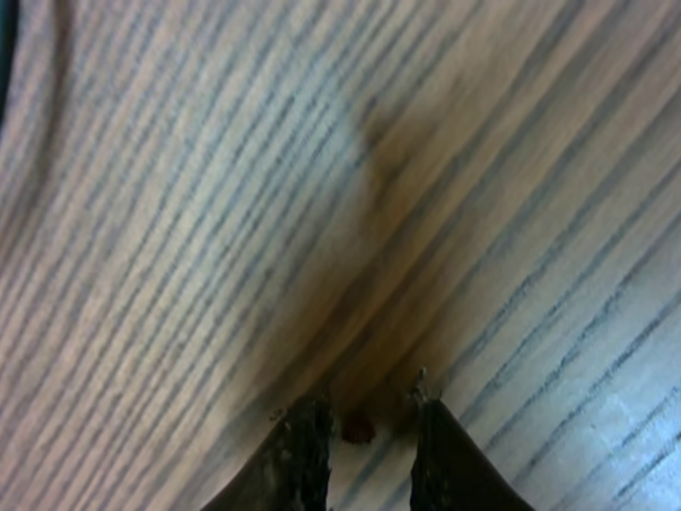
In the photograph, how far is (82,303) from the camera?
0.106 metres

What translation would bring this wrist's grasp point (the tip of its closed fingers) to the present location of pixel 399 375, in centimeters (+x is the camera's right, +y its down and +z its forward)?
(0.5, -0.9, 0.1)

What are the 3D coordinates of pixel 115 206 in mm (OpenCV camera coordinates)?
(-46, -10, 99)

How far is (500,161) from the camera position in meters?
0.083

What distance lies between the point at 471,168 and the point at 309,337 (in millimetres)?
47

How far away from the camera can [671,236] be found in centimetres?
8.0

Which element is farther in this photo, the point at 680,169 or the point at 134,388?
the point at 134,388

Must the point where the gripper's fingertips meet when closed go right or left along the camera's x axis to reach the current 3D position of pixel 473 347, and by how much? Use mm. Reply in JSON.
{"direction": "right", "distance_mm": 19}

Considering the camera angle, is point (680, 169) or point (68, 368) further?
point (68, 368)

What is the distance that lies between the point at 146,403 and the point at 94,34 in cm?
7.8

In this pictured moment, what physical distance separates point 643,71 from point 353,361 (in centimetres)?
7.7

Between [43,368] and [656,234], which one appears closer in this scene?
[656,234]

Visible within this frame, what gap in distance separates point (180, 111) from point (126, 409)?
6.8 cm

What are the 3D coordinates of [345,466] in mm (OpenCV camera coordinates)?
(1, 47, 103)

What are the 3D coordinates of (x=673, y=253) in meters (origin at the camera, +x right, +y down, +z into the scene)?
(0.062, 0.000, 0.081)

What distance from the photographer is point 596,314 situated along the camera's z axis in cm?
8.6

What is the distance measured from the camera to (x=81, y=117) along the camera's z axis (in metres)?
0.097

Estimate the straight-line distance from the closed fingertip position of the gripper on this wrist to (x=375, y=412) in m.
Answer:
0.004

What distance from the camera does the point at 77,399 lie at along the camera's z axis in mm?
112

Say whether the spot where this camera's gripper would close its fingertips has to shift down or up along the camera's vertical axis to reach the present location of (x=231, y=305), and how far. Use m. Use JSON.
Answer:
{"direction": "up", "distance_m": 0.024}

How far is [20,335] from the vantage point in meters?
0.111

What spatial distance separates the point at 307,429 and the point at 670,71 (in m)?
0.087

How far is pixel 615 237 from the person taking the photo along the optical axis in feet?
0.269

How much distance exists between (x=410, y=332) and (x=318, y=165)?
0.038 meters

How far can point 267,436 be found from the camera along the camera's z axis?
0.338 feet
